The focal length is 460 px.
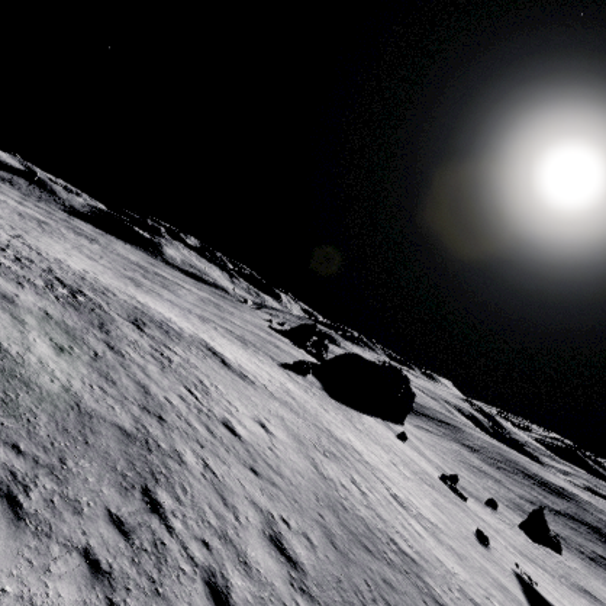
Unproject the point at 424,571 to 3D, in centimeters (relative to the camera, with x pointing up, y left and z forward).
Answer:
(-893, -392, 1629)

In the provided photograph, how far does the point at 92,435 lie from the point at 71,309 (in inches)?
379

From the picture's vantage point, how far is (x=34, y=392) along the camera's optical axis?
10183 millimetres

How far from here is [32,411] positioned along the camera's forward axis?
376 inches

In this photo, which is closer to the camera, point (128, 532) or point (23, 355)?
point (128, 532)

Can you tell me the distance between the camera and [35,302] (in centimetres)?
1624

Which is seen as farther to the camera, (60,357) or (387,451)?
(387,451)

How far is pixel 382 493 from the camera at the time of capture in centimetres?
2250

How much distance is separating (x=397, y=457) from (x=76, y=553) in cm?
3452

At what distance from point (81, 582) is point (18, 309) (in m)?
10.6

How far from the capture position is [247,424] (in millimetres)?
18122

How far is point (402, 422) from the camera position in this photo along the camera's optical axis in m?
76.2

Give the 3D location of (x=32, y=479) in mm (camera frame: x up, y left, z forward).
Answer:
(-3114, 4796, 7912)

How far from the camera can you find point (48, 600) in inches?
238

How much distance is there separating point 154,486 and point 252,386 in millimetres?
15706

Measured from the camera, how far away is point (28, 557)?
6.49m

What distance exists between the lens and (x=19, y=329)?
1298 centimetres

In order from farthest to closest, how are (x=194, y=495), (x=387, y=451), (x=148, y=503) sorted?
(x=387, y=451) → (x=194, y=495) → (x=148, y=503)

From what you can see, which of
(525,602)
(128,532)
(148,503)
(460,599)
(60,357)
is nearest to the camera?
(128,532)

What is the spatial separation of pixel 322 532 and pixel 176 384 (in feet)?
23.5

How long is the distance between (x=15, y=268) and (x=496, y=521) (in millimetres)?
51894

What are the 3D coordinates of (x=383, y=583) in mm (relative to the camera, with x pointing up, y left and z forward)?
(-7728, -2133, 13419)

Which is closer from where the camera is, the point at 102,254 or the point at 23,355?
the point at 23,355
